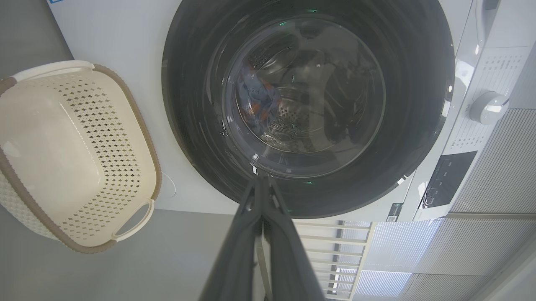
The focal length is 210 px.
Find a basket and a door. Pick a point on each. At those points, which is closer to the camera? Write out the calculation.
Basket: pixel (83, 104), depth ≈ 38.3 cm
Door: pixel (309, 167), depth ≈ 44.2 cm
Compare the depths: 38.3 < 44.2
Answer: basket
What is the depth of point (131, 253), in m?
0.525
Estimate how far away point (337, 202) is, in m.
0.412
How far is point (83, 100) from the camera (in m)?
0.376
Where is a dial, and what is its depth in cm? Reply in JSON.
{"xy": [488, 108], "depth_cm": 31.0}
